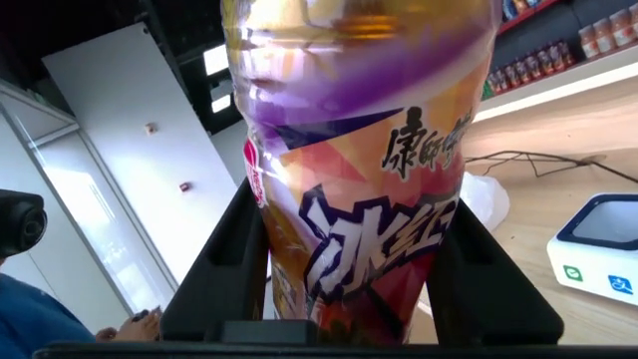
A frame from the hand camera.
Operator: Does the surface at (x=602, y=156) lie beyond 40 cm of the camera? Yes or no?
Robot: yes
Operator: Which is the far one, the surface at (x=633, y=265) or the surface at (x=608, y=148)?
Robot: the surface at (x=608, y=148)
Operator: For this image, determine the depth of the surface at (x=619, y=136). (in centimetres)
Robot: 57.4 cm
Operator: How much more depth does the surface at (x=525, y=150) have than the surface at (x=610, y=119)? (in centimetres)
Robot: 20.0 cm
